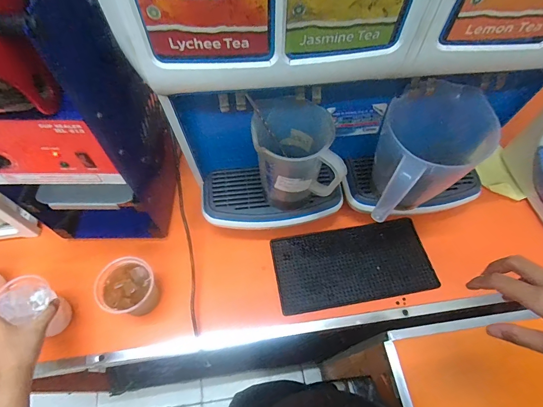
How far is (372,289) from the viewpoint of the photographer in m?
0.616

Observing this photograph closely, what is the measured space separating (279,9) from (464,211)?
28.43 inches

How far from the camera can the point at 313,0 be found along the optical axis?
268mm

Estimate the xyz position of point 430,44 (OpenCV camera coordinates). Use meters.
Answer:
(0.158, -0.158, 0.322)

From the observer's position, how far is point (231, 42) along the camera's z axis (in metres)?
0.291

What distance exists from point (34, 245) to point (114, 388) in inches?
30.35

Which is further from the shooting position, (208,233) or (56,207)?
(208,233)

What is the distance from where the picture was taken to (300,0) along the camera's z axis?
266mm

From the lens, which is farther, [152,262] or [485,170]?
[485,170]

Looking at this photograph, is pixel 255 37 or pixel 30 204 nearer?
pixel 255 37

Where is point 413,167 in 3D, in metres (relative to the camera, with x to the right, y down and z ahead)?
(0.192, -0.049, 0.436)

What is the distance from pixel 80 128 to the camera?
1.221 feet

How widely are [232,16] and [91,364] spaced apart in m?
0.565

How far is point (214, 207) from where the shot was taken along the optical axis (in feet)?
1.956

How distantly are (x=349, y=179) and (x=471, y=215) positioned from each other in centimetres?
38.1

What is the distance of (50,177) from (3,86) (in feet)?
0.642

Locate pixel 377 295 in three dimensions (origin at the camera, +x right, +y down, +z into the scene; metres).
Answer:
(0.201, 0.173, 0.611)

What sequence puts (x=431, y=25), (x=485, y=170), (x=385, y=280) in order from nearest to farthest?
(x=431, y=25) → (x=385, y=280) → (x=485, y=170)

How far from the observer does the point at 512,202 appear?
2.265 ft

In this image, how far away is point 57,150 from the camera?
0.403 meters

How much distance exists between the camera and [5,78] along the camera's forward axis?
291 mm

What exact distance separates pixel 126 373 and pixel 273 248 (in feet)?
2.979

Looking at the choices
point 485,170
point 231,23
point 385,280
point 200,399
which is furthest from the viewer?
point 200,399
